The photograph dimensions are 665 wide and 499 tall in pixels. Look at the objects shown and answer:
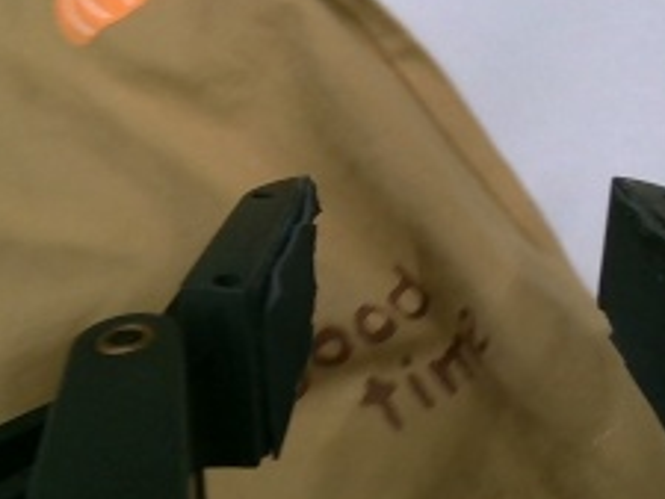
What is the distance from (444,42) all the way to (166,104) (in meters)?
0.075

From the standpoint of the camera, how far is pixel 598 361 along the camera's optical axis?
0.359 ft

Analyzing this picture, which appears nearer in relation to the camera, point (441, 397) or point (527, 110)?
point (441, 397)

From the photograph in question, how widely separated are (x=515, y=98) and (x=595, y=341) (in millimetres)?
74

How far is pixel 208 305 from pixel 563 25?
139 mm

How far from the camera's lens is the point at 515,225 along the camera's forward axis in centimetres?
13.3

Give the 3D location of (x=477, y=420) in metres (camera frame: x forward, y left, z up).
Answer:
(0.114, -0.026, -0.031)

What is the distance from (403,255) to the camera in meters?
0.131

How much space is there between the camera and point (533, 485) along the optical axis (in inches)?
4.15

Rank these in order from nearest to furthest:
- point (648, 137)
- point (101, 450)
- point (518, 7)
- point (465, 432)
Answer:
1. point (101, 450)
2. point (465, 432)
3. point (648, 137)
4. point (518, 7)

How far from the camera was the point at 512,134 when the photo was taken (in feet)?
0.511

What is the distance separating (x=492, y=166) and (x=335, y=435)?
0.069 metres

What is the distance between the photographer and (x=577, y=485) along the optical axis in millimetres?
101

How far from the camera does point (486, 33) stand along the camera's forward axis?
170mm

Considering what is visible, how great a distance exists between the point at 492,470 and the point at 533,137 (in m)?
0.084

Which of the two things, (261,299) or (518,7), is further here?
(518,7)

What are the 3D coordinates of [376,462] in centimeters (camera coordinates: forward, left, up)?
(11.1, -0.8, -3.6)

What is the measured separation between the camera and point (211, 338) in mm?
77

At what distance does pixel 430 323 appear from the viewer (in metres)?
0.124

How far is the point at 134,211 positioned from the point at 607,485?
0.113 metres

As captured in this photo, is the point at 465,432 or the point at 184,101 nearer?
the point at 465,432

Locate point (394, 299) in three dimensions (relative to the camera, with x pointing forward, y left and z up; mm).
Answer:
(128, -13, -10)

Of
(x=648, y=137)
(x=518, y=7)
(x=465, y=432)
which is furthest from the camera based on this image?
(x=518, y=7)
